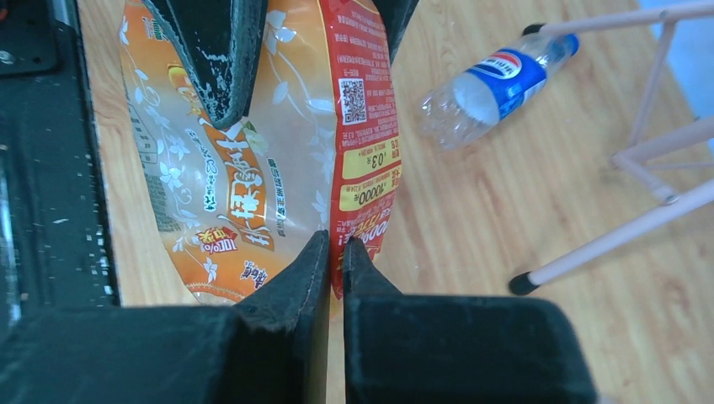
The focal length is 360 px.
(1) Can you work out the 3D position of the Pepsi bottle relative to the camera? Please use x right, y up, z forward and give the numbers in centimeters.
Solution: (12.3, 10.1, 35.9)
(2) Please state where the orange pouch is relative to the camera as three numbers (x, y, z) in centimeters, using axes x right, y up, z forward.
Solution: (-3.1, 0.7, 13.7)
